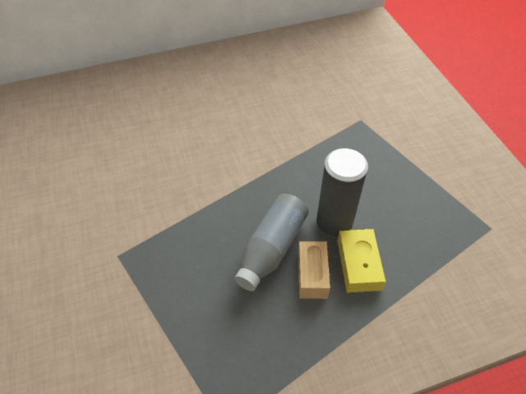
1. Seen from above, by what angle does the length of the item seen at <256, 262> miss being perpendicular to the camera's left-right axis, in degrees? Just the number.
29
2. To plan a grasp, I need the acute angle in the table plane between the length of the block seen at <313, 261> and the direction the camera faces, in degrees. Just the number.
1
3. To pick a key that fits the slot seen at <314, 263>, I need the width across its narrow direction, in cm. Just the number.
1.8
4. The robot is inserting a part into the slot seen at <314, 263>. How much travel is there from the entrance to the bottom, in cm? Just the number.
0.5
